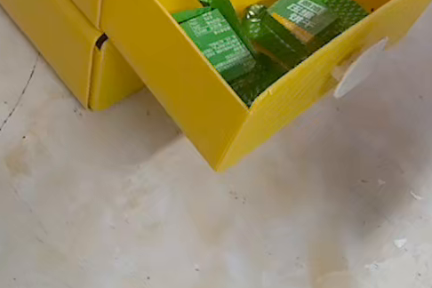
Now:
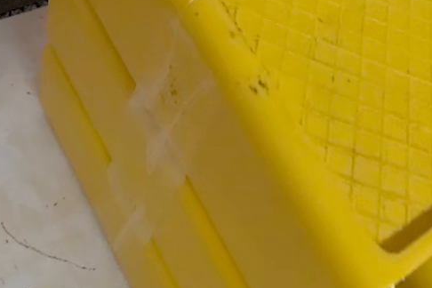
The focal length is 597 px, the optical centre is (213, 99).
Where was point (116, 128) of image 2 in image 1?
out of view
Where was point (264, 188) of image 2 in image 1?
out of view
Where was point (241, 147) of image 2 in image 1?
out of view
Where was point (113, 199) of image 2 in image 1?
out of view
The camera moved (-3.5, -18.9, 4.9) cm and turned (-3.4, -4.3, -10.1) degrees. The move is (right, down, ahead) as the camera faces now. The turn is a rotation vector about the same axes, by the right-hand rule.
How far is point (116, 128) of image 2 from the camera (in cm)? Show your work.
Same point in image 1: out of view, so can't triangulate
Depth ≈ 29.4 cm
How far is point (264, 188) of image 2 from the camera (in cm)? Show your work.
Same point in image 1: out of view, so can't triangulate
Depth ≈ 19.8 cm
